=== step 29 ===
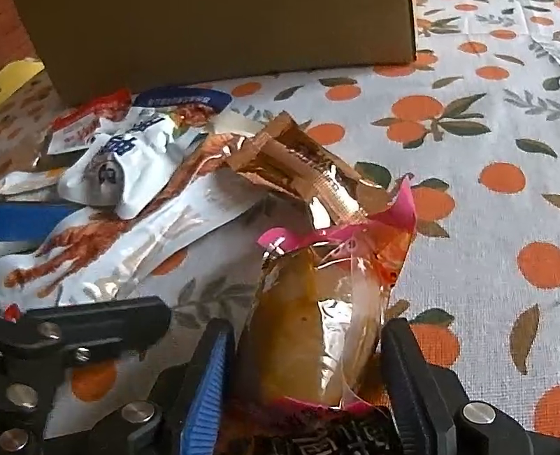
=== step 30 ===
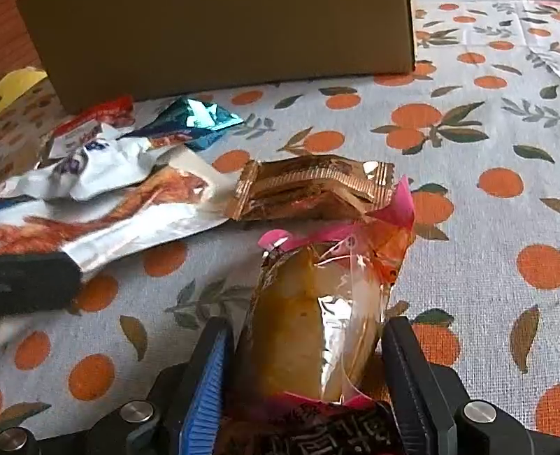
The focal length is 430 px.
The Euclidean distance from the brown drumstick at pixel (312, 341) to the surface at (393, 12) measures 0.210 m.
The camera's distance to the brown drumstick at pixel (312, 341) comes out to 0.098 m.
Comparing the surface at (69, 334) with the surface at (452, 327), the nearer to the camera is the surface at (452, 327).
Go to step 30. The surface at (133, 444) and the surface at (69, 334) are 0.108 m apart.
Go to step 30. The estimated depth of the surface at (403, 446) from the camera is 0.084 m.
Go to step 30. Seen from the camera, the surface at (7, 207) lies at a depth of 0.151 m.
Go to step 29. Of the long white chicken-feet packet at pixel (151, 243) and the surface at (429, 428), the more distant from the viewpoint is the long white chicken-feet packet at pixel (151, 243).
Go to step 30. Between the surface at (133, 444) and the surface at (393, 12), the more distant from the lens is the surface at (393, 12).
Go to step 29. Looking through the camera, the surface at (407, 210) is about 0.114 m away.
